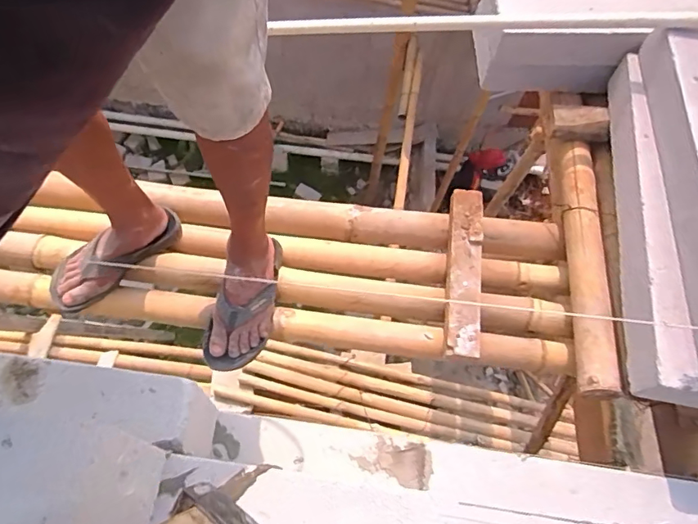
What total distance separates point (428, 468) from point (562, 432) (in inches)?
67.64

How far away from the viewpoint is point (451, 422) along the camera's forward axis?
2.189 meters

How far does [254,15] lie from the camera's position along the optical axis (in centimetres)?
51.3

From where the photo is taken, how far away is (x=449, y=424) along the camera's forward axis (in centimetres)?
218.3

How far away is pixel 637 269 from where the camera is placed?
30.73 inches

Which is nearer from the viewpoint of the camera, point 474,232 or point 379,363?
point 474,232

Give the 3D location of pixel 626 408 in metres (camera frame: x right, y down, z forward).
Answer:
(0.738, 0.392, 1.421)

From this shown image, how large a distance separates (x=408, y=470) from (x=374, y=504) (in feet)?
0.711

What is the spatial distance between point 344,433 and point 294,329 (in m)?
0.211

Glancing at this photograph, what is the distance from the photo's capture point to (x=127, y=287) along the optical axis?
84.6cm

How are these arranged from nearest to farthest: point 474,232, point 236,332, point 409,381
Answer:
point 236,332 → point 474,232 → point 409,381

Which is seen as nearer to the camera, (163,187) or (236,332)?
(236,332)

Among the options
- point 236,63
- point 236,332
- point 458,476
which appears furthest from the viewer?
point 236,332

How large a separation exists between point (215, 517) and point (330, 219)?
643mm

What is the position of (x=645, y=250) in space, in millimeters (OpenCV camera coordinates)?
(428, -17, 769)

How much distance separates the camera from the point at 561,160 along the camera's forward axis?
972 mm

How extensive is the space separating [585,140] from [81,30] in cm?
97.8

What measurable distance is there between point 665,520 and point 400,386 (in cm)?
159.3

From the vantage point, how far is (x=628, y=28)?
904 millimetres

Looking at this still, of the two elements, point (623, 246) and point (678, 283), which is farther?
point (623, 246)

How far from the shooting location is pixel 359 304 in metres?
0.913

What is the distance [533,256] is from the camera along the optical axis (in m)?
0.950

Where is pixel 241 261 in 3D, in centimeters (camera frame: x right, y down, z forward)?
(-17.9, -0.1, 80.1)
